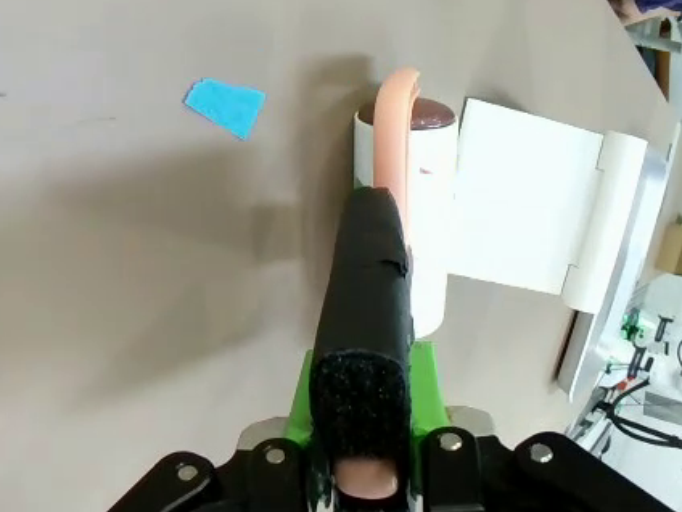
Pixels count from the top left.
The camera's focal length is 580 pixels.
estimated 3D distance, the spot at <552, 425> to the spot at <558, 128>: 65.5 cm
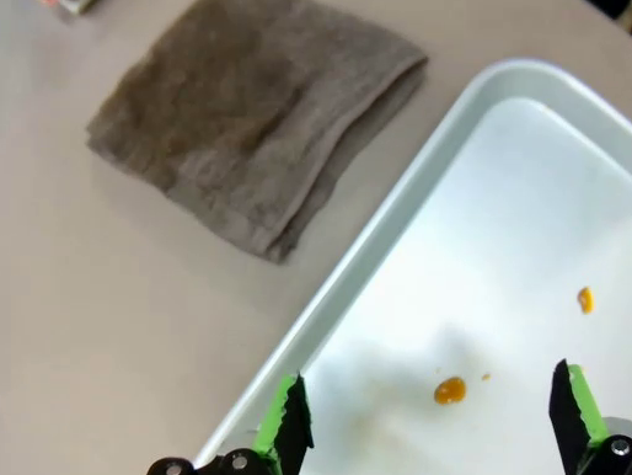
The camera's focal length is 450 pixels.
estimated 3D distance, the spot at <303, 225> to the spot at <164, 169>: 8.6 cm
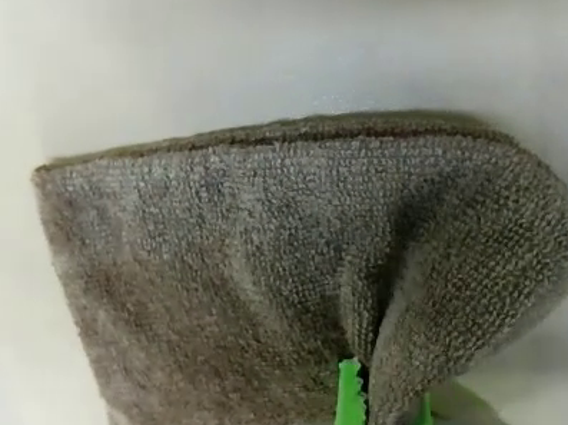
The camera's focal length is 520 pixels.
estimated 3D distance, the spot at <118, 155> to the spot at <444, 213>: 9.5 cm
